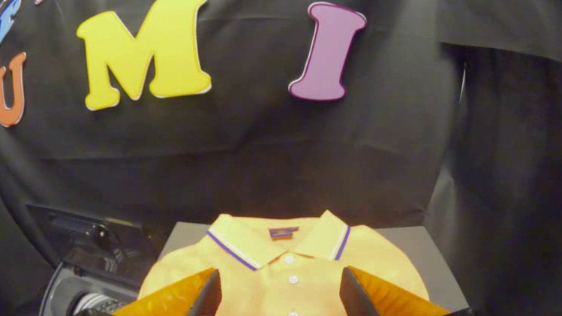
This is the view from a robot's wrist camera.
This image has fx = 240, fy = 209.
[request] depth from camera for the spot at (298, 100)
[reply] 57.4 cm
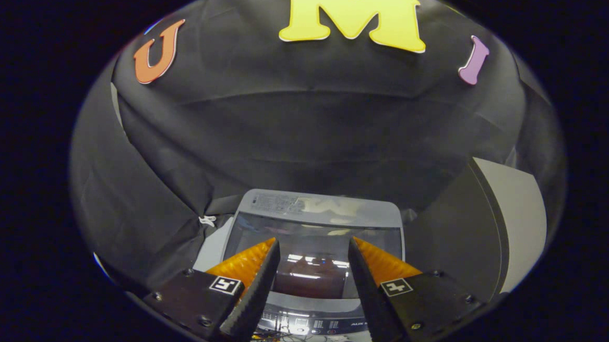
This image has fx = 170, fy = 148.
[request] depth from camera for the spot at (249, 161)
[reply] 46.7 cm
